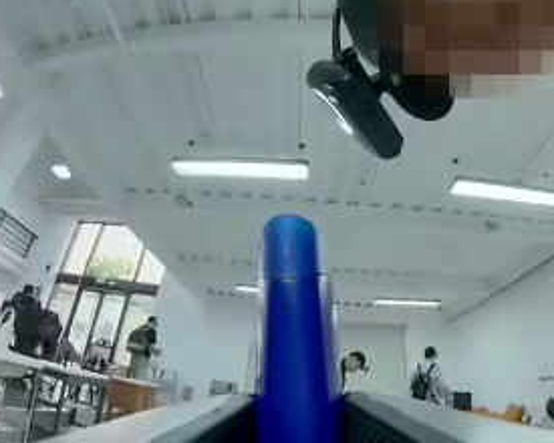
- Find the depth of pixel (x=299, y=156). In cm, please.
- 274 centimetres
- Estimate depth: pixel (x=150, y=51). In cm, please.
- 180 centimetres
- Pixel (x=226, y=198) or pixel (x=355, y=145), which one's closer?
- Pixel (x=355, y=145)
